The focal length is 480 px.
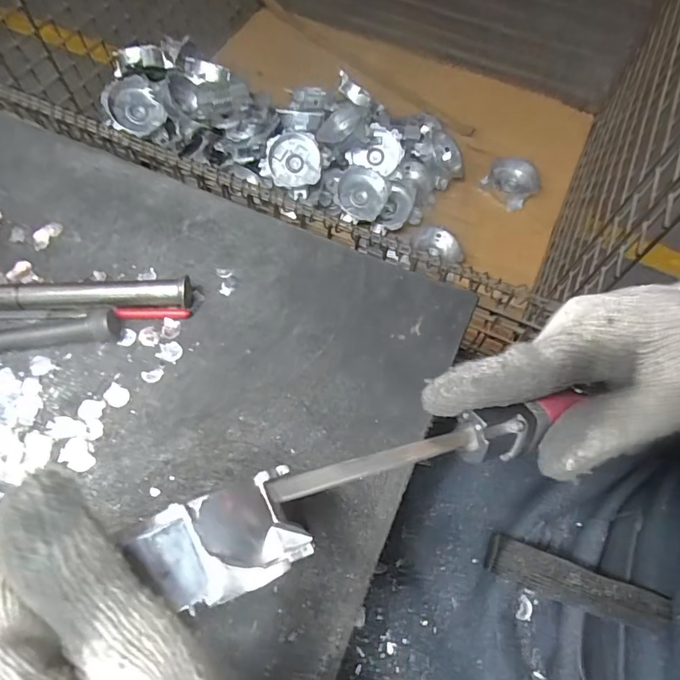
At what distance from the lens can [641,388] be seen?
225 mm

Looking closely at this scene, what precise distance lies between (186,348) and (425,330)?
0.610 feet

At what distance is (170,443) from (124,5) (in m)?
1.28

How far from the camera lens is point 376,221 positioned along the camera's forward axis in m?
1.16

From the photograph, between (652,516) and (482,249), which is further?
(482,249)

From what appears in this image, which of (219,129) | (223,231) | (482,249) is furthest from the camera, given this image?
(482,249)

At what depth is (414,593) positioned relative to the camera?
369 millimetres

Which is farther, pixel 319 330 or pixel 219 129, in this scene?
pixel 219 129

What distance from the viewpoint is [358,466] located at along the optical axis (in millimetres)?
196

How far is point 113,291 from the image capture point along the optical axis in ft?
1.21

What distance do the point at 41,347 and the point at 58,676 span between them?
0.926 feet

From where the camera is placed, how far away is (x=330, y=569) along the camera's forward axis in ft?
1.00

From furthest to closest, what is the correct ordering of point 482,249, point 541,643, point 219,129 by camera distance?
point 482,249 > point 219,129 > point 541,643

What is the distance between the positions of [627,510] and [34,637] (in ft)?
1.09

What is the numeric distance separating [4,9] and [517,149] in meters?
1.30

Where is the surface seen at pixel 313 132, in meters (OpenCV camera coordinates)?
(-0.066, -0.512, 1.181)

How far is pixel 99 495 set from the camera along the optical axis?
32.1 cm

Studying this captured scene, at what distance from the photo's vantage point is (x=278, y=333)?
0.38 m

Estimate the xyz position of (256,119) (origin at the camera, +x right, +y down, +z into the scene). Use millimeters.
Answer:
(-198, -521, 1132)

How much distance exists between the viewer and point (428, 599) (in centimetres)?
36.6

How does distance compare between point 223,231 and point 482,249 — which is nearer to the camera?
point 223,231

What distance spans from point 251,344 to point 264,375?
2.8 cm

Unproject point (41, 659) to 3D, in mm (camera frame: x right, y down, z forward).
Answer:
(-89, 96, 143)
